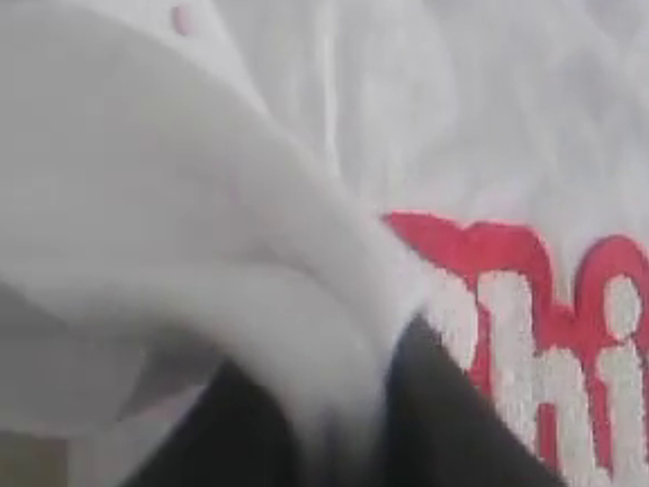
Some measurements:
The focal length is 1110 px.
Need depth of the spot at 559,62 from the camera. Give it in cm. Its depth is about 30.4 cm.
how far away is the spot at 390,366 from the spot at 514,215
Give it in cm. Somewhere around 18.2 cm.
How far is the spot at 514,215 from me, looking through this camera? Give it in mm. Roughly 286 mm.
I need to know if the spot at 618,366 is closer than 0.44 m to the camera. Yes.
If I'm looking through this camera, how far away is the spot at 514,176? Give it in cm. It's roughly 28.7 cm from the lens.
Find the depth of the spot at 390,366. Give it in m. I'd say 0.111 m.
